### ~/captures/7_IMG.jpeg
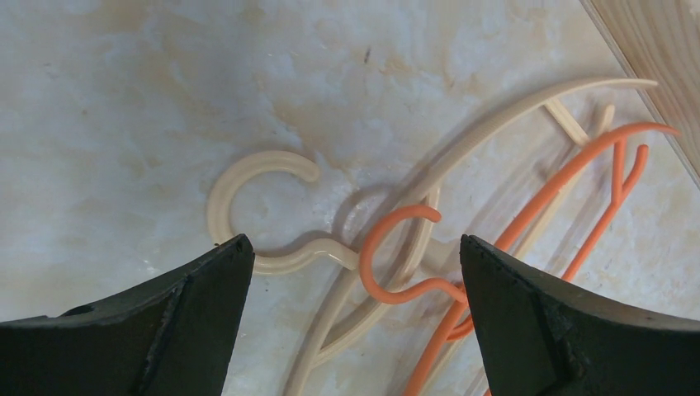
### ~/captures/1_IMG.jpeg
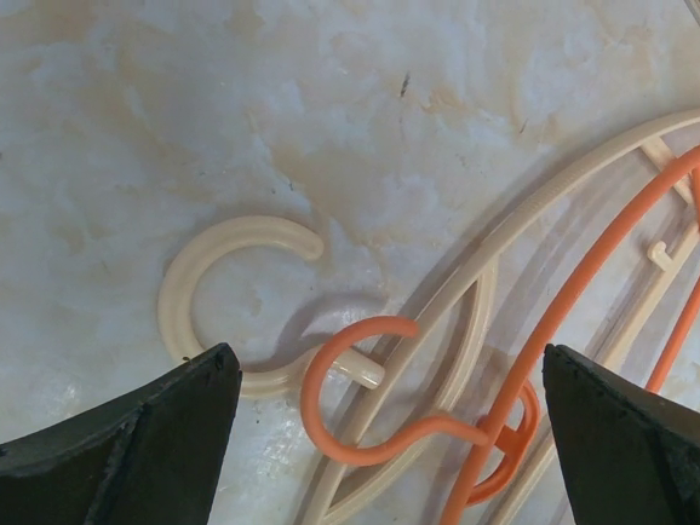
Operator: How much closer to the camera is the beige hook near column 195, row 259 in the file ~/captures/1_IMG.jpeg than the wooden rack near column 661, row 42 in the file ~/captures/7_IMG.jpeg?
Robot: 4.5 cm
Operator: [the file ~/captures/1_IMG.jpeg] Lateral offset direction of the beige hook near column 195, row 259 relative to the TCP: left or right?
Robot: Left
